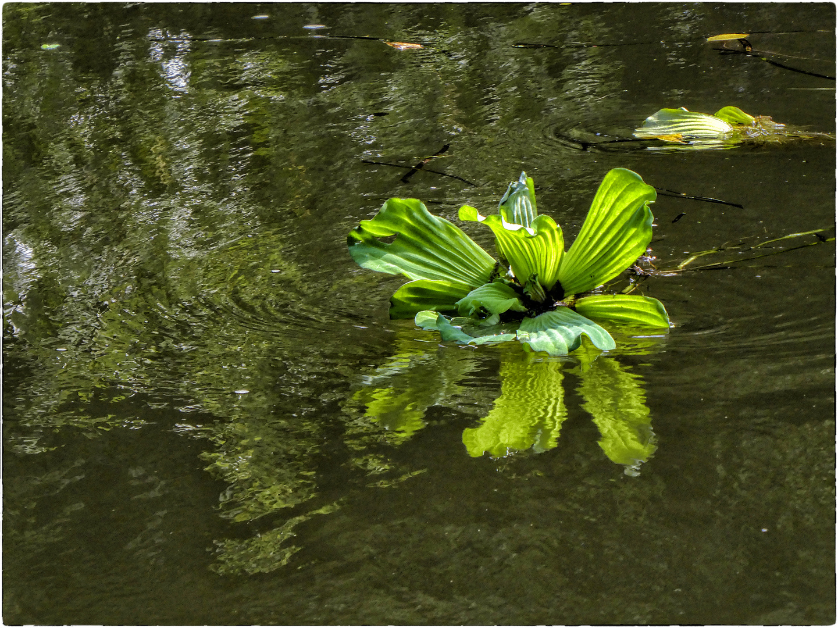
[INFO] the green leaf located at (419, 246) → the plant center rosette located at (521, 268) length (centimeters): 8
